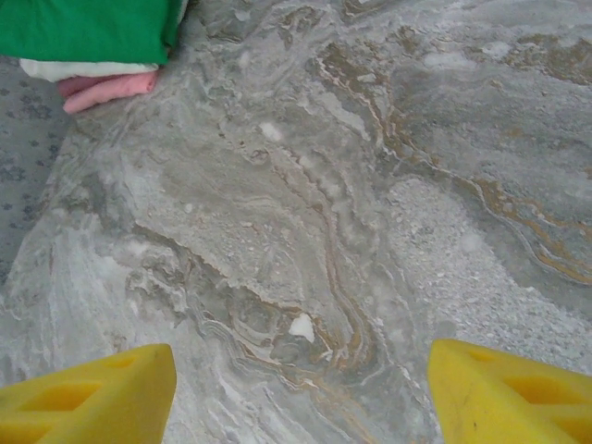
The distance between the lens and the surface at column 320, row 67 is 33 cm.
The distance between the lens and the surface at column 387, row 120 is 27 cm.
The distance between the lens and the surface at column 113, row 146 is 49 cm.
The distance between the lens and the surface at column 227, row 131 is 37 cm.
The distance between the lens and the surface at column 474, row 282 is 21 cm.
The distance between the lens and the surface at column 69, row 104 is 56 cm.
